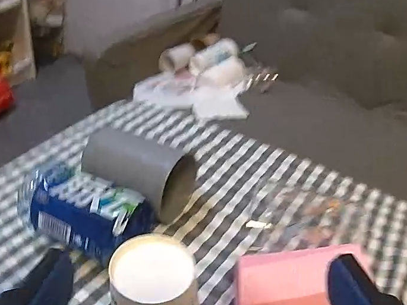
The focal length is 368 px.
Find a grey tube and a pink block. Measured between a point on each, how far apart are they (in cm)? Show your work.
Grey tube: pixel (142, 172), depth ≈ 32.2 cm
Pink block: pixel (292, 284), depth ≈ 24.1 cm
Gap in the image plane ≈ 13.9 cm
Depth gap = 32.2 - 24.1 = 8.1 cm
Total distance = √(gap in the image plane² + depth gap²) = √(13.9² + 8.1²) = 16.1 cm
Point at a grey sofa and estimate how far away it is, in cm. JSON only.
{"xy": [380, 65], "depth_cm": 97.8}
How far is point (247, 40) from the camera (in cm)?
120.3
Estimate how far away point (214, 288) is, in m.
0.293
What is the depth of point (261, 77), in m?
1.057
